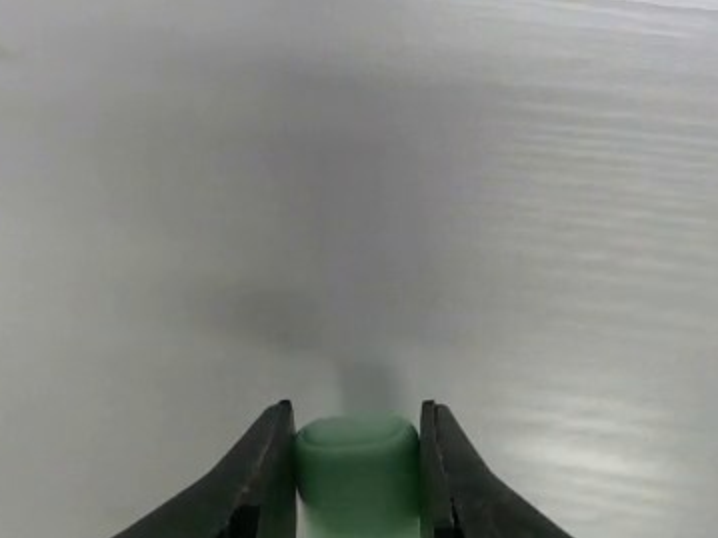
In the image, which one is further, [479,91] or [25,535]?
[25,535]

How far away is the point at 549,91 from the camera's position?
15.2cm

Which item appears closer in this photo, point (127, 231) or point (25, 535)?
point (127, 231)

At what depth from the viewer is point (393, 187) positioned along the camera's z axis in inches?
6.32

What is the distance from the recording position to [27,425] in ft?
0.612

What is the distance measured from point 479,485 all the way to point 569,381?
0.246 ft

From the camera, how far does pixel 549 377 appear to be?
0.168 meters

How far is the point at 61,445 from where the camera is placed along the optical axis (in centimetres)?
18.7

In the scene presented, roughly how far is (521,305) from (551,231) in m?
0.017

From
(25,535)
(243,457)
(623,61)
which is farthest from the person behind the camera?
(25,535)

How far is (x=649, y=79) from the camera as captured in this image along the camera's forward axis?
0.149 meters

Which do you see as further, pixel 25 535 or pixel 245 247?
pixel 25 535

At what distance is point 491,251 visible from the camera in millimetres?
162

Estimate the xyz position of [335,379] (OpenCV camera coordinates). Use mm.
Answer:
(-5, 24, 174)

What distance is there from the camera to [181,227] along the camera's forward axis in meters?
0.168

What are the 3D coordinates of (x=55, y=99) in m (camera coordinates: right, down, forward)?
(-0.061, -0.034, 0.163)

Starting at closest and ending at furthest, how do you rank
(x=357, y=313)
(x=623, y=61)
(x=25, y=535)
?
(x=623, y=61) → (x=357, y=313) → (x=25, y=535)

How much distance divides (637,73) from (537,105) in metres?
0.019

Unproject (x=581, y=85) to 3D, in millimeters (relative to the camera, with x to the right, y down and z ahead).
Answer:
(42, -35, 151)

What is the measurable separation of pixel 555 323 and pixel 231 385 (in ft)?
0.238

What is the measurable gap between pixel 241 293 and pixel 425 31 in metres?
0.065

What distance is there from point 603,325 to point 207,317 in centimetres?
8.5

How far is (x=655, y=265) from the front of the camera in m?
0.159
